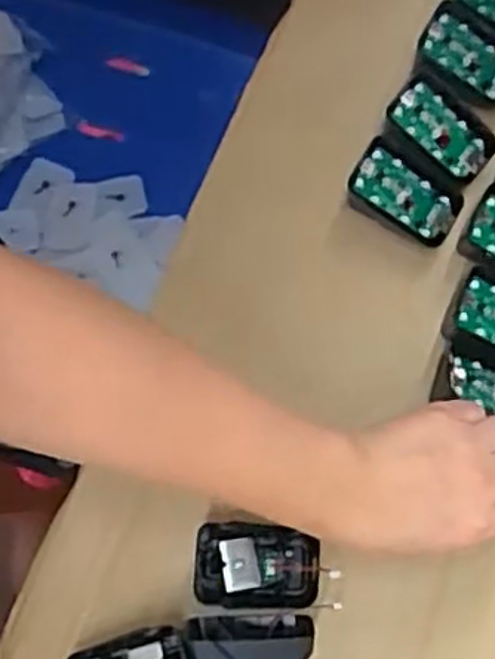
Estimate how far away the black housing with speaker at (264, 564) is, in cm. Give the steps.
Endpoints: (194, 564), (320, 564)
Real span ≈ 7.0 cm
Span in pixels = 320 − 194 = 126 px
Focal length ≈ 910 px
Depth = focal length × real span ÷ span in pixels = 910 × 7.0 ÷ 126 = 50.6 cm
